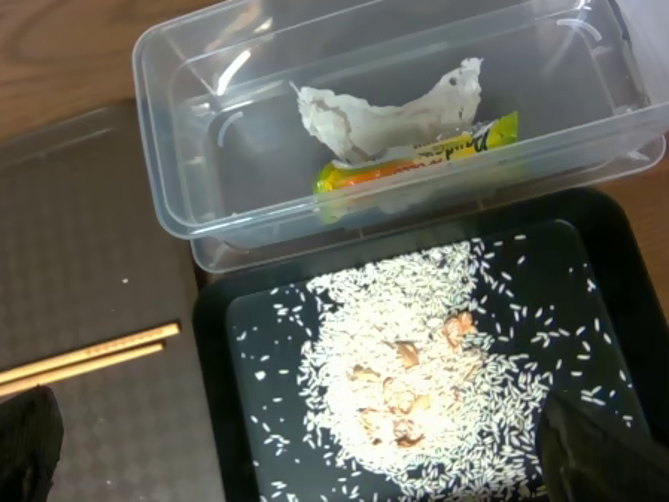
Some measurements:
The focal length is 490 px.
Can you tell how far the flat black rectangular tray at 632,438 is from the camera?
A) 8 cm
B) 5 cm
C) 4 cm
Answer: A)
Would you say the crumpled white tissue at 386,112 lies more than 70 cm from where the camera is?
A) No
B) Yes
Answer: A)
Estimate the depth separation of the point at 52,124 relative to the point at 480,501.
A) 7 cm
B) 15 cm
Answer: A)
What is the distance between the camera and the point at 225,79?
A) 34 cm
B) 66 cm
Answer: A)
